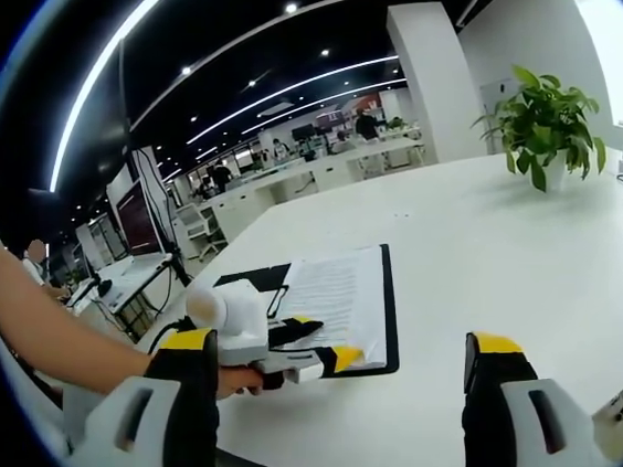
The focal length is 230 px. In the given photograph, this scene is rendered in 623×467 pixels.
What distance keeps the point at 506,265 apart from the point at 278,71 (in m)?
5.014

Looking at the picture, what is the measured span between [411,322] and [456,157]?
2.820 m

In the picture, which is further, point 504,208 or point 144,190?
point 144,190

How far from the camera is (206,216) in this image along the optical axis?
10.540ft

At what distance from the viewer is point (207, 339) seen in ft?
0.406

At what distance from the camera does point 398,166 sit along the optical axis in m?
4.613

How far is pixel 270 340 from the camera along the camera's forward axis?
0.857ft

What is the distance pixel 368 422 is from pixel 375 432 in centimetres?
1.5

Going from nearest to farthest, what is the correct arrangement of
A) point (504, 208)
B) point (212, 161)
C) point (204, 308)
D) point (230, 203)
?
point (204, 308)
point (504, 208)
point (230, 203)
point (212, 161)

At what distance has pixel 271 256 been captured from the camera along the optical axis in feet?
2.229

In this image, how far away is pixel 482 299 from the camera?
0.847ft

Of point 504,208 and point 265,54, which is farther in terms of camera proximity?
point 265,54

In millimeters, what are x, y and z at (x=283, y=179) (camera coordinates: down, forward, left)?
(-666, 2822, 355)

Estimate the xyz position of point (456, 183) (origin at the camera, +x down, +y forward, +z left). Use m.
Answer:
(-0.178, 0.693, -0.507)

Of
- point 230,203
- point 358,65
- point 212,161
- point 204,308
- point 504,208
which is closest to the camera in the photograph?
point 204,308

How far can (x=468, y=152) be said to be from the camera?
2.271 m

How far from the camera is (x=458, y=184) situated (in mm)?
678

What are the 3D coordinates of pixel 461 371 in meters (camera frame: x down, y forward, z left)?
(0.155, 0.185, -0.161)

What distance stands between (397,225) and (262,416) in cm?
51.8

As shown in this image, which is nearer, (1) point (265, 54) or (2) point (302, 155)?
(1) point (265, 54)

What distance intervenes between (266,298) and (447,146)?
278.1cm

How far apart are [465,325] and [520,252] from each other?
200mm

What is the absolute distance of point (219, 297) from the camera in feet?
0.582
